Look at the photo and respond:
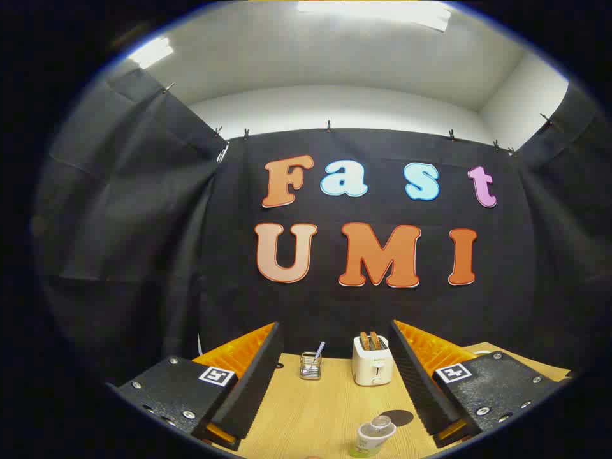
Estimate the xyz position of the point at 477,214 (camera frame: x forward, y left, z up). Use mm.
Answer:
(856, -926, 108)

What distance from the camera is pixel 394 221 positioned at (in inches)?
35.63

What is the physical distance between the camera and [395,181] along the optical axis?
0.970 meters

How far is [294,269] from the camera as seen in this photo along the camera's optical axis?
904 millimetres

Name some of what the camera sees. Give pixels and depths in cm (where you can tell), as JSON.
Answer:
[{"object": "table", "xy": [317, 415]}, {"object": "dark round coaster", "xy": [398, 418]}, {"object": "small clear container", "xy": [310, 366]}, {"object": "bottle", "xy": [371, 437]}, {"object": "white toaster", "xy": [372, 364], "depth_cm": 48.5}]

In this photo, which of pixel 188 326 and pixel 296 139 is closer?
pixel 188 326

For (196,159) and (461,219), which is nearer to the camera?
(461,219)

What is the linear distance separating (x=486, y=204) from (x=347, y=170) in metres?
0.852

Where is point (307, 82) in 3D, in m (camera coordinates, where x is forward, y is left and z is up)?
(1.675, 0.061, 1.779)

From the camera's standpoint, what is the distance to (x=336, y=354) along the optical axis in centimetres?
75.9

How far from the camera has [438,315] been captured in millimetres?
743

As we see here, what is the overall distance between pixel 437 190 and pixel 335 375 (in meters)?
1.099

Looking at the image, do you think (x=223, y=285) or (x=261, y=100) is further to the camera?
(x=261, y=100)

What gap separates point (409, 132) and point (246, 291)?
4.625ft

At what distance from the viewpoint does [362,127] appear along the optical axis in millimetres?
1174

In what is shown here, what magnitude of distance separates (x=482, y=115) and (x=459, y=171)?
5.504ft

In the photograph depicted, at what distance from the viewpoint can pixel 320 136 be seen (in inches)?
44.77

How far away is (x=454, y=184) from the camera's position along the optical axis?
0.927 m
